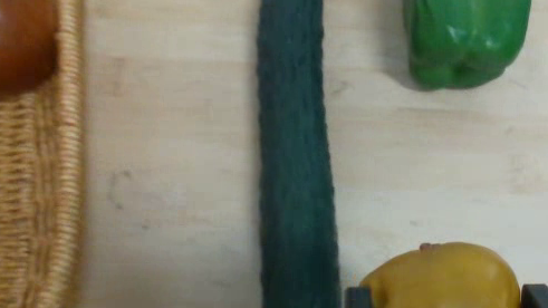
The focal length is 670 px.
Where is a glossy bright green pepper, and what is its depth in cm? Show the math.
Pixel: (467, 21)
Edge pixels: (407, 33), (525, 33)
Apparent size = 525 - 407 = 118 px
True size ≈ 5.8 cm
Distance = focal length * true size / apparent size = 670 * 5.8 / 118 = 32.9 cm
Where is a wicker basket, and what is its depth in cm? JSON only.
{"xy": [42, 247], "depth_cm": 34.2}
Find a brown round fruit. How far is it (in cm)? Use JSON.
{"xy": [13, 39], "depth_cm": 32.3}
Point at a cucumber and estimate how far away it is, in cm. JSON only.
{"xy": [297, 166], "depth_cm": 33.4}
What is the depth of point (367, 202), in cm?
36.0
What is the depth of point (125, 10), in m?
0.385
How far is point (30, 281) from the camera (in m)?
0.339
